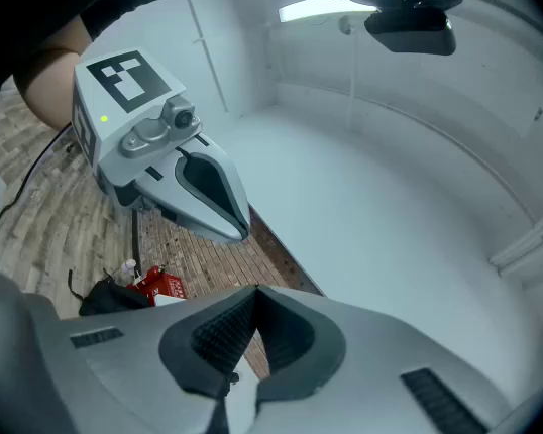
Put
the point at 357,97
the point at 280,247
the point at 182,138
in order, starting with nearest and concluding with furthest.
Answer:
the point at 182,138
the point at 280,247
the point at 357,97

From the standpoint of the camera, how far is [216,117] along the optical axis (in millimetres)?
2132

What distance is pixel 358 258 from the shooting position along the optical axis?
0.95m

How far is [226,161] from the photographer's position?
0.14 metres

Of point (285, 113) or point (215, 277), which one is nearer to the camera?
point (215, 277)

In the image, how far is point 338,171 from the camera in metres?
1.38

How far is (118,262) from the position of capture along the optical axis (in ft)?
3.52

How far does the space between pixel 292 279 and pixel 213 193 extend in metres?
1.08

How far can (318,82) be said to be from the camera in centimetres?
160.8

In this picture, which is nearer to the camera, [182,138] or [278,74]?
[182,138]

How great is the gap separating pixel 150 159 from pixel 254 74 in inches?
113.96

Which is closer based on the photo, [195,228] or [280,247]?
[195,228]

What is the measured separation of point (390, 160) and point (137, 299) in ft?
8.35

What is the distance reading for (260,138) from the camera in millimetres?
1881

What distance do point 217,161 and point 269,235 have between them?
1.17m

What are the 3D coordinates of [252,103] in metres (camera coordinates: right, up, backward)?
(-0.295, 2.021, -2.291)

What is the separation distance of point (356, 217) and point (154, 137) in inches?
49.83

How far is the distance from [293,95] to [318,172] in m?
1.68

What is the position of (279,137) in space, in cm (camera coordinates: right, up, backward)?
(11.3, 102.2, -182.5)

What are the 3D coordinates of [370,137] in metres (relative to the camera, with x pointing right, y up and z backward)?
(1.221, 0.932, -1.554)

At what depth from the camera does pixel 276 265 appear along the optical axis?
1149 mm

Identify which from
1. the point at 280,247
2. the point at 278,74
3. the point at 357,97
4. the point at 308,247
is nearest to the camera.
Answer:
the point at 308,247

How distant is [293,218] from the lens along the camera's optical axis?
118.2 centimetres
